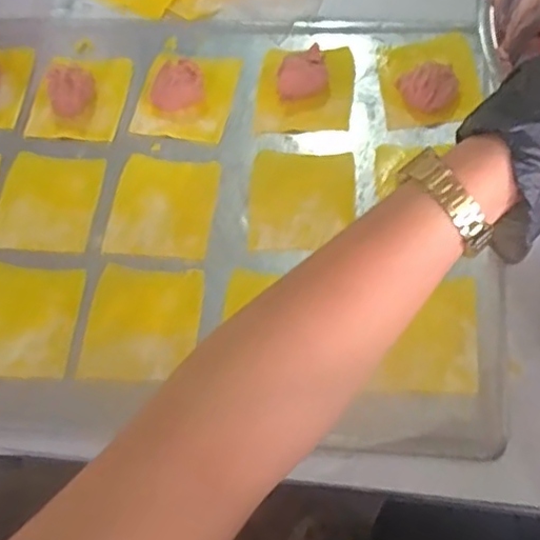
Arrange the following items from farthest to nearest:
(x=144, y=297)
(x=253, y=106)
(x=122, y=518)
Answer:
(x=253, y=106)
(x=144, y=297)
(x=122, y=518)

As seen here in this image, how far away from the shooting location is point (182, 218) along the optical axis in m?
0.49

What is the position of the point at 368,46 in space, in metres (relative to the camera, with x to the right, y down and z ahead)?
(0.080, -0.174, 0.532)

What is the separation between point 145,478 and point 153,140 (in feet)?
1.00

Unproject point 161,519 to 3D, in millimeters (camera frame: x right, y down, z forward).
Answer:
(-42, 100, 274)

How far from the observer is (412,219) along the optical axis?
0.966ft

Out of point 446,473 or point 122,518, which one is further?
point 446,473

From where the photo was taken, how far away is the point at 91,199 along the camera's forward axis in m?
0.51

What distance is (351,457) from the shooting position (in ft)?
1.28

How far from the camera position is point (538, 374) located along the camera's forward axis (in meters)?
0.40

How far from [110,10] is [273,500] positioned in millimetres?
745

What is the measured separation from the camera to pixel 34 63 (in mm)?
573

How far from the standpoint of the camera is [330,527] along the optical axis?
1001 millimetres

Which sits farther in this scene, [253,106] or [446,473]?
[253,106]

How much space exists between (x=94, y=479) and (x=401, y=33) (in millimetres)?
413

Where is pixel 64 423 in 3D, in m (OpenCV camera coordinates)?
(-0.125, 0.097, 0.434)

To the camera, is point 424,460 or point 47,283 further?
point 47,283

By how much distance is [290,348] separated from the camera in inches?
11.71

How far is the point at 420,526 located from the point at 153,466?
0.36m

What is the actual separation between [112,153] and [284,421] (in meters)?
0.30

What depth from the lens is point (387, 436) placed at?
38.8 cm

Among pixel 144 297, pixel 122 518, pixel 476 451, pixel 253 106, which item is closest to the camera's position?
pixel 122 518

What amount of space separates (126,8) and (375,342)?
408 millimetres
